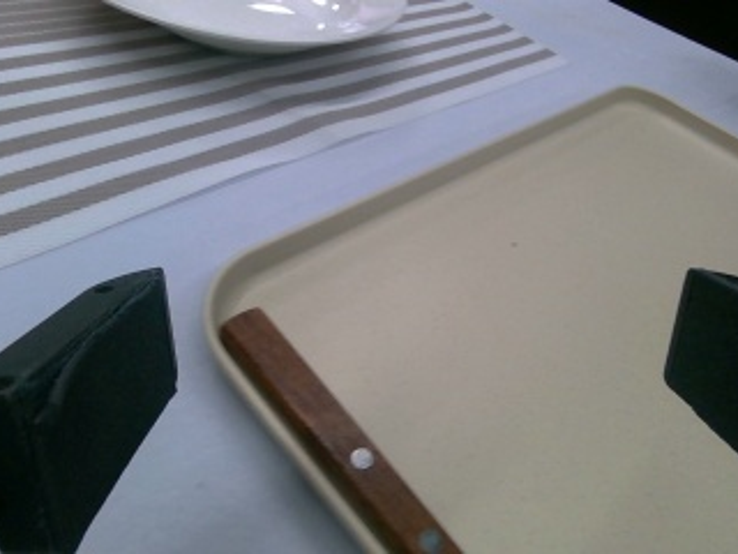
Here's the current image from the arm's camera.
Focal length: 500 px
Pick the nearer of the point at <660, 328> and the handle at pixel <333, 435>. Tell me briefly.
The handle at pixel <333, 435> is closer.
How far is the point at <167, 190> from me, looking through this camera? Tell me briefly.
Somewhere near 8 inches.
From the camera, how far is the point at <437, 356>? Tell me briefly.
Depth: 7 inches.
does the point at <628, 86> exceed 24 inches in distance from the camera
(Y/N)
N.
